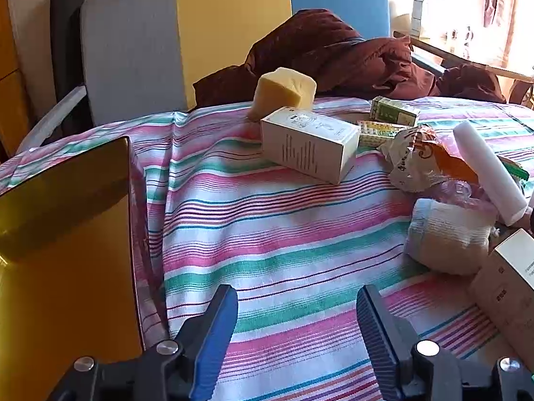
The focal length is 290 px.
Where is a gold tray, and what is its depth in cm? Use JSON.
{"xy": [52, 278], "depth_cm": 21.1}
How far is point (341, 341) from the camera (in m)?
0.179
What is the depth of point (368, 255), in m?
0.236
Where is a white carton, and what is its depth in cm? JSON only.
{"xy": [308, 142], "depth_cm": 29.1}
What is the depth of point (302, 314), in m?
0.194
